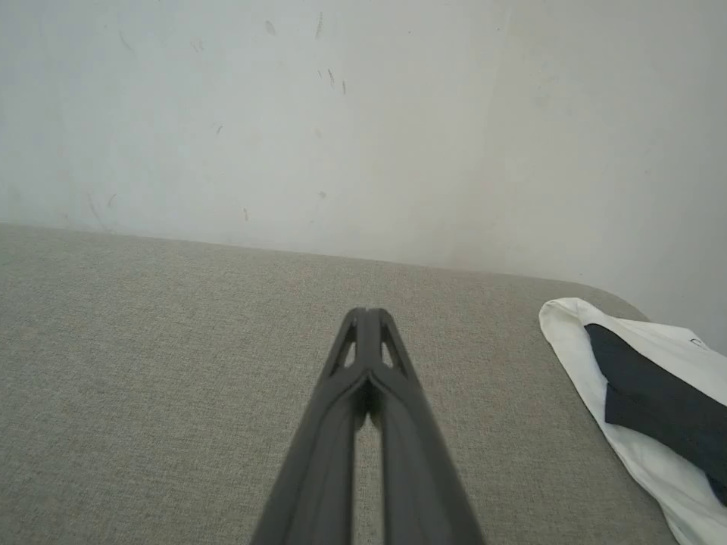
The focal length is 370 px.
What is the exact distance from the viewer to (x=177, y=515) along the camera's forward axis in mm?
190

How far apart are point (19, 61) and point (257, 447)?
2.156ft

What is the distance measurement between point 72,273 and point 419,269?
0.37 metres

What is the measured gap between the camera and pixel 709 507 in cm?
21.8

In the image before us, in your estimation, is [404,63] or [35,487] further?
[404,63]

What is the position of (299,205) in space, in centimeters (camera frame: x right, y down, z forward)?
(-10.1, -10.6, 58.9)

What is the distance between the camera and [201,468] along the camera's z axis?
0.690 ft

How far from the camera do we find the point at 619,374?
284 millimetres

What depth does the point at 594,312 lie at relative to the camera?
0.35 meters

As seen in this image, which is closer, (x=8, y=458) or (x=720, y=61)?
(x=8, y=458)

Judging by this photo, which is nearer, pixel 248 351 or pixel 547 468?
pixel 547 468

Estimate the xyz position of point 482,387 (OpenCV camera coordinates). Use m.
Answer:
(0.092, 0.089, 0.288)

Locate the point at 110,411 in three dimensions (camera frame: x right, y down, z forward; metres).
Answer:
(-0.160, 0.088, 0.234)

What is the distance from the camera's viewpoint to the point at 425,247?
61.2 centimetres

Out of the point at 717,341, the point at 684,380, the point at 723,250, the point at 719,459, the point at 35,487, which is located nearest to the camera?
the point at 35,487

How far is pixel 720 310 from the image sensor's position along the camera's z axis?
2.069ft

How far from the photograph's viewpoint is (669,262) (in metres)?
0.59

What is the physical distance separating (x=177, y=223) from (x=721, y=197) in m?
0.85

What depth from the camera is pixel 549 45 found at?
1.501ft

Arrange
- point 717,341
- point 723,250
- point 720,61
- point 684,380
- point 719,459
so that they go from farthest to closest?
point 717,341 > point 723,250 > point 720,61 > point 684,380 > point 719,459

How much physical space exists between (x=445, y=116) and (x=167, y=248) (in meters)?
0.40

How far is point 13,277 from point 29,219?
1.249ft

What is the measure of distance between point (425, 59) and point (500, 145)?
157 millimetres
